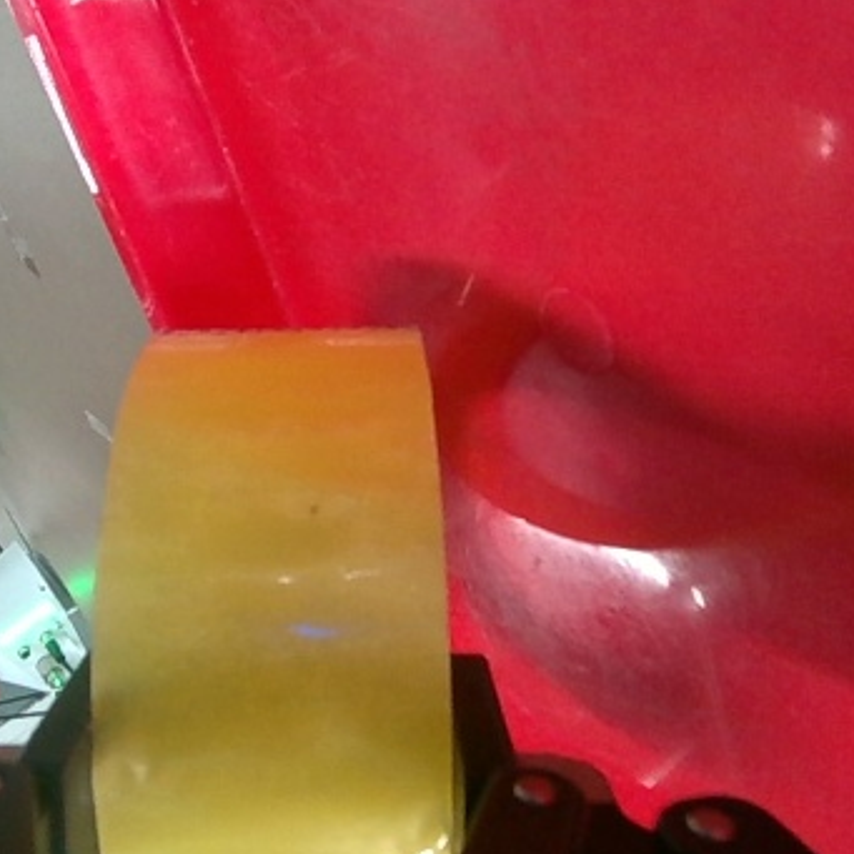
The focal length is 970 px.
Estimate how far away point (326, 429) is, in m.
0.145
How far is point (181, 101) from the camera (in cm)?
24.1
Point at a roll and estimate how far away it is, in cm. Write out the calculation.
Location: (276, 602)
Edges: (93, 645), (446, 637)
Span in the image = √((446 − 93)² + (645 − 637)²) = 353 px
True span ≈ 4.9 cm
Depth = focal length × true span ÷ span in the image = 970 × 4.9 ÷ 353 = 13.5 cm
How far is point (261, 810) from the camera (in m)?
0.128
